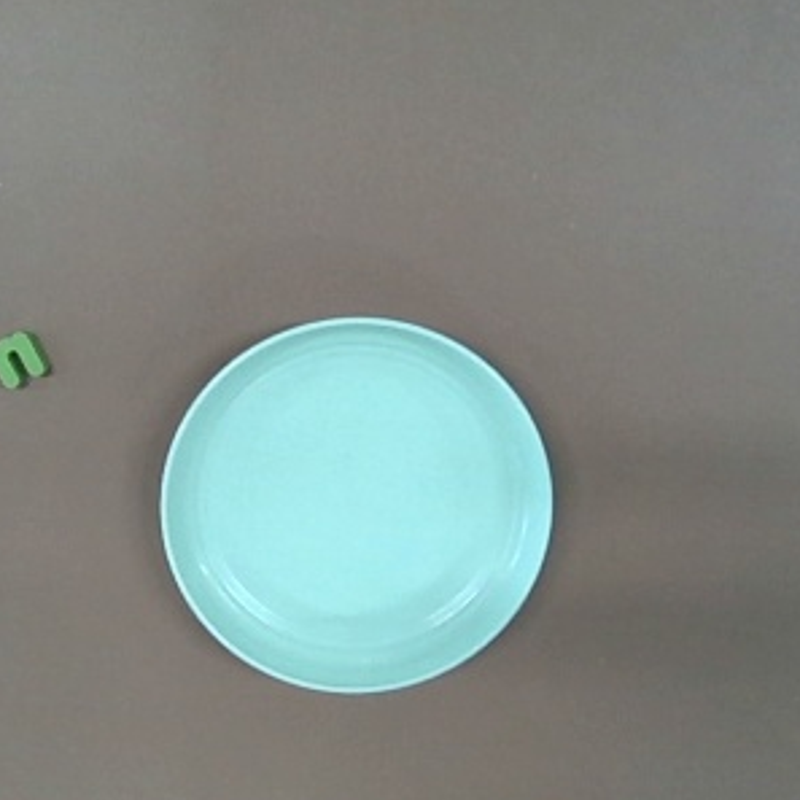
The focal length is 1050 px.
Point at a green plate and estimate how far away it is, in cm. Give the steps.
Location: (359, 507)
Edges: (160, 506), (553, 506)
Apparent size = 553 - 160 = 393 px
True size: about 20.0 cm
Depth = focal length * true size / apparent size = 1050 * 20.0 / 393 = 53.4 cm
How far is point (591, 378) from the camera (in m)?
0.54
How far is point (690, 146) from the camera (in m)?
0.51
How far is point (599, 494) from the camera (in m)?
0.55
